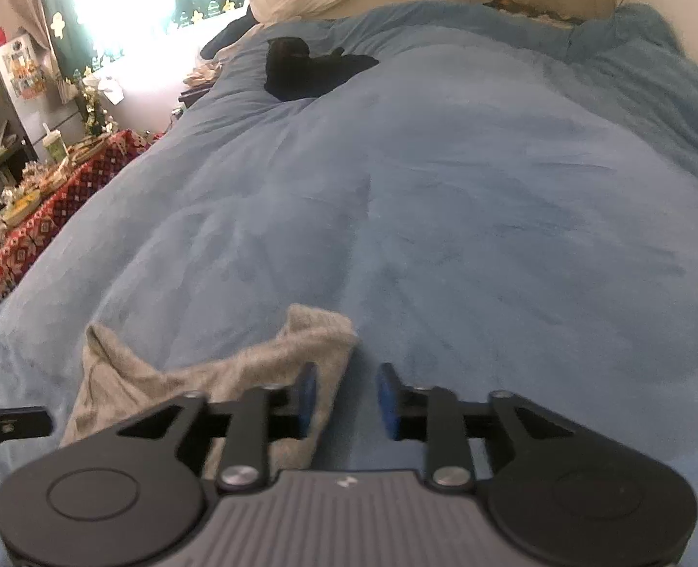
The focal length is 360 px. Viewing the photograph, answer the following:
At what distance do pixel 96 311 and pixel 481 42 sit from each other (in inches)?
45.78

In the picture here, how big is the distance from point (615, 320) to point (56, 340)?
591 mm

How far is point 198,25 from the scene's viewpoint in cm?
163.8

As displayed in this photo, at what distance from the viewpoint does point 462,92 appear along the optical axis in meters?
0.491

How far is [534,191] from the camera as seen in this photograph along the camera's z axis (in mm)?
291

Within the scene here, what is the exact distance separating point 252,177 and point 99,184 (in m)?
1.346

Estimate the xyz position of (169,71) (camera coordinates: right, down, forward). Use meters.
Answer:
(-1.242, -1.464, 1.950)

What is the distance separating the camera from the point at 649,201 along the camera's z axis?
0.236 meters

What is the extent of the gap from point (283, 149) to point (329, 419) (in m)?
0.481

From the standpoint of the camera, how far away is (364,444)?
0.652 ft

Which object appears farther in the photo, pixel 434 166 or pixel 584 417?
pixel 434 166

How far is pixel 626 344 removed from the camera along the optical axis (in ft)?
0.578

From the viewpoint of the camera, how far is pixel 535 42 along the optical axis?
977mm

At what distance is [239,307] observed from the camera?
0.324 meters

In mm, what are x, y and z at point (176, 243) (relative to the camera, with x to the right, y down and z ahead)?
(-234, -55, 447)

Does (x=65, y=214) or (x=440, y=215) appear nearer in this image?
(x=440, y=215)

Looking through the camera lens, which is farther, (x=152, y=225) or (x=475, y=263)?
(x=152, y=225)

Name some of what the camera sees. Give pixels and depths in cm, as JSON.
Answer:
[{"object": "red patterned cloth", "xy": [44, 212], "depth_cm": 107.5}, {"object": "black garment", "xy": [306, 71], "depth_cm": 91.7}]
